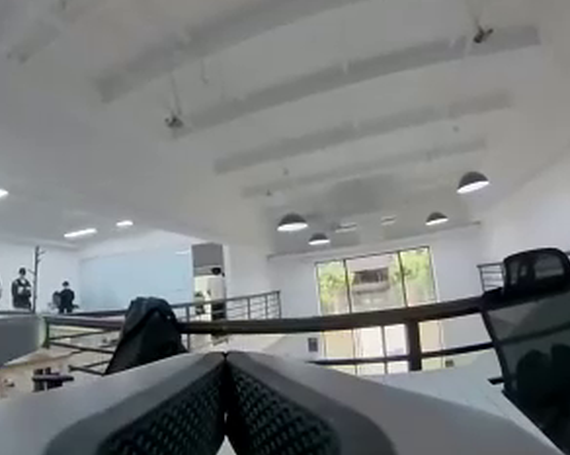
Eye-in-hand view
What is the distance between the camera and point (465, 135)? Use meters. Approximately 5.063m.
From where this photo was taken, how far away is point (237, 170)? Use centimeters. 517.2cm.
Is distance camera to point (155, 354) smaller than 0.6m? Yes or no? No.
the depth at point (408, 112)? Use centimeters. The depth is 446.4cm.
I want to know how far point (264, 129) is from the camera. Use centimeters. That's 440.7cm.
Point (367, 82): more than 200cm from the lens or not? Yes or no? Yes.
